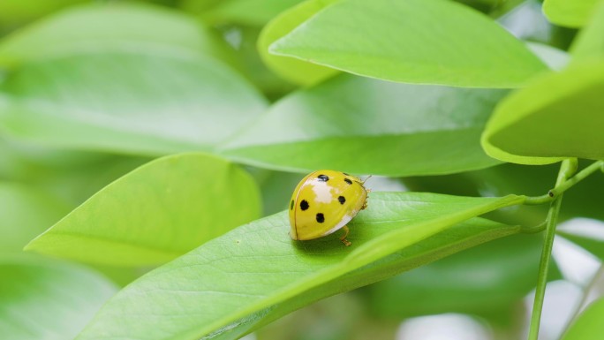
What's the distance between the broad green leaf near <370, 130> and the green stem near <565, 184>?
2.2 centimetres
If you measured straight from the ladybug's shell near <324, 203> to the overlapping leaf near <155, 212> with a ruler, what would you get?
1.5 centimetres
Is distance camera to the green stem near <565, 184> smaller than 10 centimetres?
Yes
